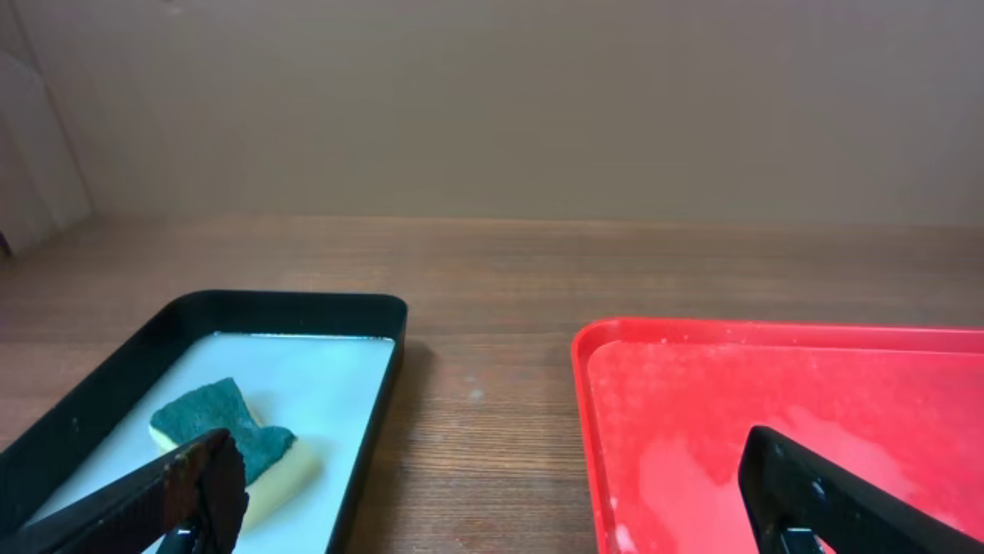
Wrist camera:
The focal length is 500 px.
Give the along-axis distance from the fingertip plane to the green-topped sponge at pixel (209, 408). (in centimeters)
~16.0cm
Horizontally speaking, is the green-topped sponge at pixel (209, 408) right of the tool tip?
no
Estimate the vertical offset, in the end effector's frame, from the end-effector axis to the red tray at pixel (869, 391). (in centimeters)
down 15.3cm
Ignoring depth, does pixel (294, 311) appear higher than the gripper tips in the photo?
yes
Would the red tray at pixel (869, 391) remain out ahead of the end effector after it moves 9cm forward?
yes
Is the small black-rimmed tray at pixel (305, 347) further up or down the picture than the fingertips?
up
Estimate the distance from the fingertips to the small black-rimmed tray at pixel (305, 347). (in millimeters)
~331mm
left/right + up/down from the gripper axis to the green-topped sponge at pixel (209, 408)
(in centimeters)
left 16.8cm and down 12.7cm
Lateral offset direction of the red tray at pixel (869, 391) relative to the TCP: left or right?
right
